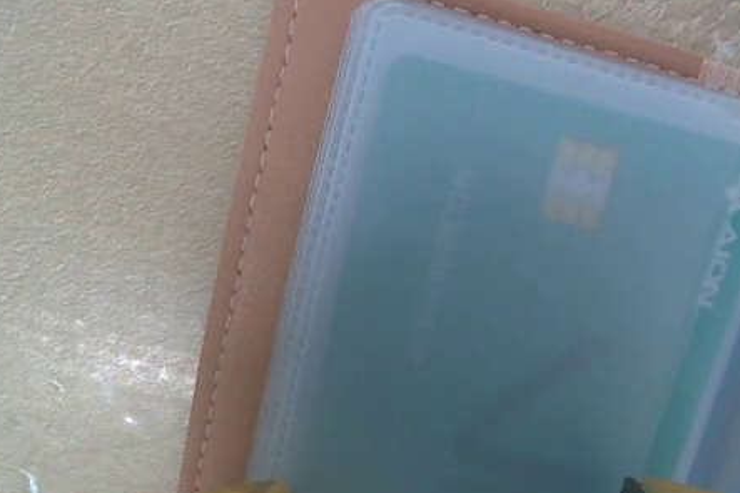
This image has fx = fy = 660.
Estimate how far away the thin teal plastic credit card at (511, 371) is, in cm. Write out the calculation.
Actual size ≈ 6.3 cm
Edge pixels: (286, 305), (701, 427)
Apparent size = √((701 - 286)² + (427 - 305)²) = 433 px
Distance = focal length · actual size / apparent size = 660 · 6.3 / 433 = 9.6 cm
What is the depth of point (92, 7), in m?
0.090
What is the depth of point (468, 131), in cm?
8.8
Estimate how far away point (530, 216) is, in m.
0.090
